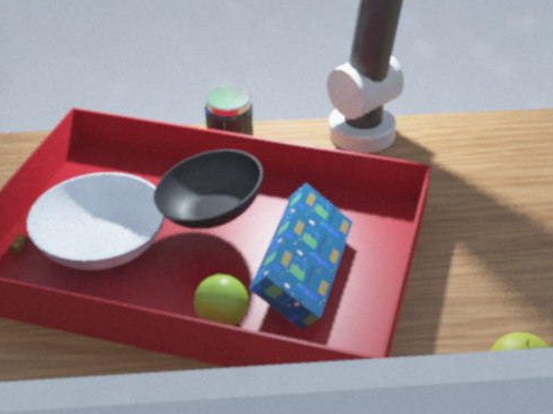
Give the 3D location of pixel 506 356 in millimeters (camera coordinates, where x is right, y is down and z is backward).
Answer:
(127, 83, -469)

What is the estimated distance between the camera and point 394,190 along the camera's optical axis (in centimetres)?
133.3

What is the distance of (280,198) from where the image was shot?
1.345 metres

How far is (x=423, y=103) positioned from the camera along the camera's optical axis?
2.921m

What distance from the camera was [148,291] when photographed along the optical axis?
118.6cm

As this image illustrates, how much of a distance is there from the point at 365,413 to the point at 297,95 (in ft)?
8.363

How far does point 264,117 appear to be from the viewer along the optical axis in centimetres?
285.7

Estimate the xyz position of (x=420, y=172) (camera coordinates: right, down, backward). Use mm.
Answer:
(221, -53, -1299)

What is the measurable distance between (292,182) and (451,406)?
92.3 cm

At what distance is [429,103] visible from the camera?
2921 mm

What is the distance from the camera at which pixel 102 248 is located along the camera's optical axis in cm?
125.1

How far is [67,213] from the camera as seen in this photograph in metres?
1.289

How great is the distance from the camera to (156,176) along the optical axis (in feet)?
4.562

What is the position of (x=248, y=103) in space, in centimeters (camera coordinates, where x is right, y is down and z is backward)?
(-4.6, -17.0, -139.1)

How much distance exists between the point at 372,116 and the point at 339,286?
35.8 cm

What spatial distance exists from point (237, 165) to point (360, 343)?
1.100ft
